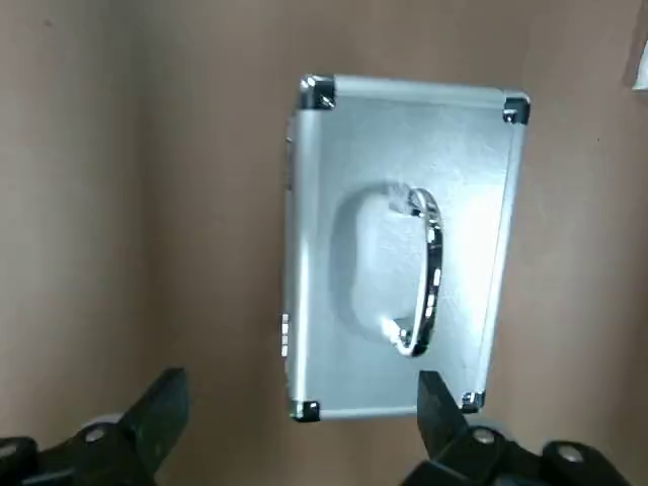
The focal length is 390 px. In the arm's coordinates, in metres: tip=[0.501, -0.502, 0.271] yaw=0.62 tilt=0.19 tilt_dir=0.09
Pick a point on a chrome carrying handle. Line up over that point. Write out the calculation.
Chrome carrying handle: pixel (410, 343)
Where the gripper would land: (280, 240)
Offset right in the image ≈ 0.073 m
Offset up in the image ≈ -0.030 m
Image right, in the arm's axes = (cos(yaw), sin(yaw)) = (cos(0.62), sin(0.62)) = (0.814, 0.581)
Image up, in the arm's axes = (-sin(yaw), cos(yaw)) = (-0.581, 0.814)
Move = offset right * image right + offset up * image up = 0.073 * (0.814, 0.581) + (-0.030) * (-0.581, 0.814) = (0.077, 0.018) m
Target = tip + move = (0.501, -0.502) + (0.077, 0.018) = (0.578, -0.484) m
Distance to move = sqrt(0.077^2 + 0.018^2) = 0.079 m
Lined up already (within 0.02 m)? 0.079 >= 0.02, so no
